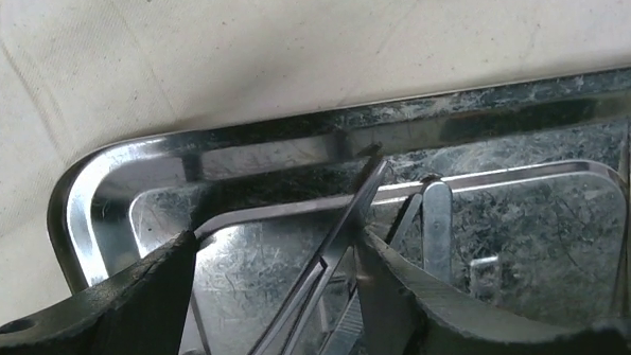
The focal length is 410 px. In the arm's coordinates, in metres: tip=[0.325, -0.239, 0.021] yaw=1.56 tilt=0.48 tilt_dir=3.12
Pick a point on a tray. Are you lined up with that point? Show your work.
Tray: pixel (260, 188)
Going straight down, the gripper lands at: (275, 232)
Gap right in the picture: about -0.005 m
Gap up in the picture: about 0.018 m
Picture right, in the arm's axes = (cos(yaw), sin(yaw)) = (cos(1.56), sin(1.56)) = (0.011, 1.000)
Picture up, in the arm's axes = (-sin(yaw), cos(yaw)) = (-1.000, 0.011)
Move = gap right * picture right + gap up * picture up = -0.005 * (0.011, 1.000) + 0.018 * (-1.000, 0.011) = (-0.018, -0.005) m
Goal = tip + move = (0.325, -0.239) + (-0.018, -0.005) = (0.307, -0.244) m
Distance to move = sqrt((-0.018)^2 + (-0.005)^2) = 0.019 m
Lined up (within 0.02 m)? 0.019 < 0.02, so yes
